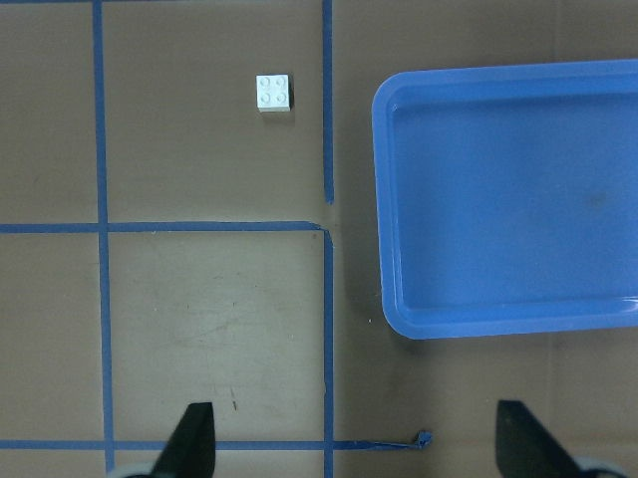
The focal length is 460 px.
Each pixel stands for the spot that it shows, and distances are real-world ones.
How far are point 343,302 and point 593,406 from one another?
29.5 centimetres

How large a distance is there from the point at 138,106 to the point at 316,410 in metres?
0.38

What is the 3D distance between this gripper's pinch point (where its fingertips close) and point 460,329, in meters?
0.33

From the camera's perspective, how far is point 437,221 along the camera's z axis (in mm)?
492

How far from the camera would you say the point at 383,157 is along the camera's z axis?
454mm

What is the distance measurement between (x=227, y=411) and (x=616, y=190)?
0.48 meters

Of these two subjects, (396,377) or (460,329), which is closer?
(460,329)

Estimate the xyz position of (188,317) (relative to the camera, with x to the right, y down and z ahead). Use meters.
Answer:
(-0.143, 0.082, 0.499)

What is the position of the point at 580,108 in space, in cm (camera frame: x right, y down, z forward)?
(27.2, -14.0, 48.3)

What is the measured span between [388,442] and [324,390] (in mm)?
90

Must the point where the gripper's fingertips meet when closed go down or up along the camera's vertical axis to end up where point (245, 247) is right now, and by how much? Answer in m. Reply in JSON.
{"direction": "up", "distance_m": 0.051}

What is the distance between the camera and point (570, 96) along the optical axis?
482mm

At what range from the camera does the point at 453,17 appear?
0.48 metres

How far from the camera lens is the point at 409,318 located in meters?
0.48

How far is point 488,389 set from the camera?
500 mm

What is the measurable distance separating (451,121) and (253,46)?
22.2cm

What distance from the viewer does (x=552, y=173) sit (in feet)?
1.60

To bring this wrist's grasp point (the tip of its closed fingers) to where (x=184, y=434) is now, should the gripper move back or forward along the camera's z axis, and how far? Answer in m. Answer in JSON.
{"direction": "back", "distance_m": 0.037}

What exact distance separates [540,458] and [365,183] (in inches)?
15.48

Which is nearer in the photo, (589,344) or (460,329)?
(460,329)

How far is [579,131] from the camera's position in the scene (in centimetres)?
48.5

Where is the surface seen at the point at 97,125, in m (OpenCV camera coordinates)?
(-0.238, -0.122, 0.490)

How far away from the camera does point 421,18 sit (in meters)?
0.48

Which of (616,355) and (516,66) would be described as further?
(616,355)

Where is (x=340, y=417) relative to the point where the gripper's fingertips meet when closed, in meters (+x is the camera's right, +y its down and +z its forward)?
(0.008, 0.135, 0.342)
